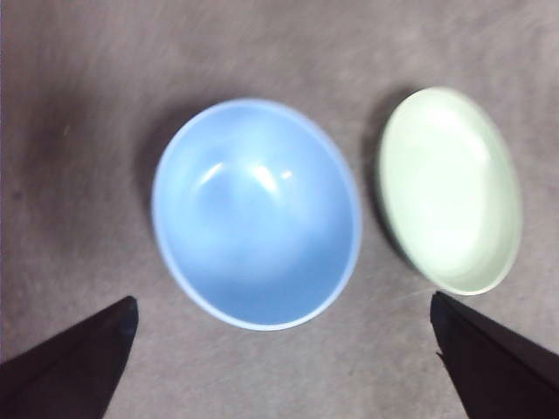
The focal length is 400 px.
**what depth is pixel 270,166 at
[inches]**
The camera is separated from pixel 270,166 by 11 inches.

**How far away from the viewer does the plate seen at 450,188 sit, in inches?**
The plate seen at 450,188 is at a depth of 16 inches.

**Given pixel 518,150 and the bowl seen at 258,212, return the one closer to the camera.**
Measured from the camera, the closer of pixel 518,150 and the bowl seen at 258,212 is the bowl seen at 258,212.

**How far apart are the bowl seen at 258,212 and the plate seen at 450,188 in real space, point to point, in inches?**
A straight line from the bowl seen at 258,212 to the plate seen at 450,188 would be 9 inches long.

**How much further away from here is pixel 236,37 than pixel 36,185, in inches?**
The depth gap between pixel 36,185 and the farther pixel 236,37 is 3 inches.

